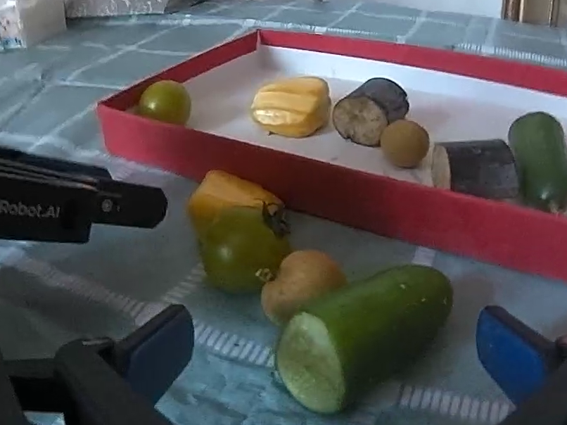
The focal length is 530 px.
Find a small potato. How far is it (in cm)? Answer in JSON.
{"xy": [300, 282], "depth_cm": 17.8}
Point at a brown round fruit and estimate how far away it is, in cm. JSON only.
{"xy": [404, 143], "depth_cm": 28.6}
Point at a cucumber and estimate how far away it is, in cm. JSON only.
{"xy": [543, 159], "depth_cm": 24.6}
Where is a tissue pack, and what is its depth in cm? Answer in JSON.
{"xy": [1, 18], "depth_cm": 54.0}
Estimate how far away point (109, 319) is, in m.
0.19
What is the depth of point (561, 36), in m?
0.58
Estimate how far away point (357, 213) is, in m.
0.24
